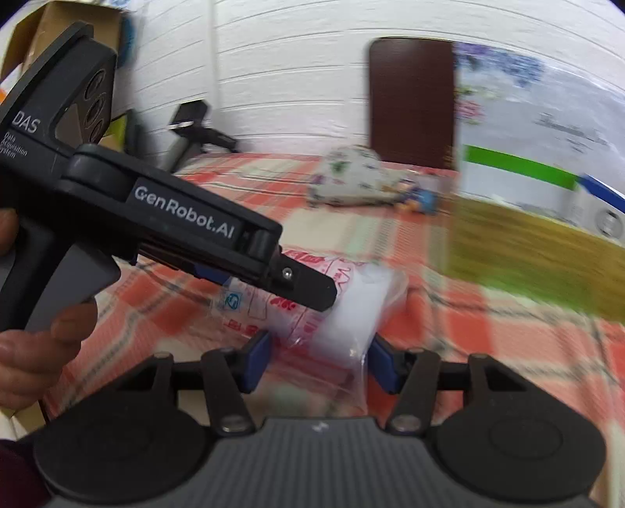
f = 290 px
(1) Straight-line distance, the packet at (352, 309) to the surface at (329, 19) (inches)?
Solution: 23.1 inches
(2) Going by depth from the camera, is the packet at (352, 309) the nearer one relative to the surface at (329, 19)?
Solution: yes
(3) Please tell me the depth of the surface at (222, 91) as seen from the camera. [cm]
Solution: 58.3 centimetres
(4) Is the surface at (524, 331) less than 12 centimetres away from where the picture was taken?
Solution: no
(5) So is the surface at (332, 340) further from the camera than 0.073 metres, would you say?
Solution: yes
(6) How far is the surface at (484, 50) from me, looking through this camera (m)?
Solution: 0.334 metres
